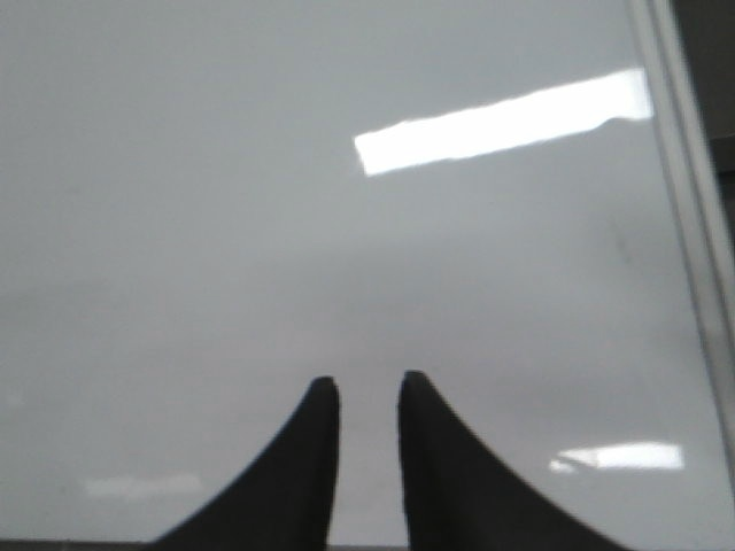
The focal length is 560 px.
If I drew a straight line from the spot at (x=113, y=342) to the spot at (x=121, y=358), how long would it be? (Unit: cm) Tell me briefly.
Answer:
distance from the spot at (x=113, y=342) to the spot at (x=121, y=358) is roughly 1.1 cm
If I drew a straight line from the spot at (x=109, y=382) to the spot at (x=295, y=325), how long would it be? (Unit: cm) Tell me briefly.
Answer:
distance from the spot at (x=109, y=382) to the spot at (x=295, y=325) is roughly 11.3 cm
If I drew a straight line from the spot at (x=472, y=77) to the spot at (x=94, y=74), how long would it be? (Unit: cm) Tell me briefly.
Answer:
distance from the spot at (x=472, y=77) to the spot at (x=94, y=74) is roughly 23.3 cm
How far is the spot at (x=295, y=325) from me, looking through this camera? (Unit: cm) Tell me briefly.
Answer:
Along the camera's viewing axis, the spot at (x=295, y=325) is 30.0 cm out.
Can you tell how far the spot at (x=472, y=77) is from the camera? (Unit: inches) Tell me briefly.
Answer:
Seen from the camera, the spot at (x=472, y=77) lies at a depth of 11.9 in.
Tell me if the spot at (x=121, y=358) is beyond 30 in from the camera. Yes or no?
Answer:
no
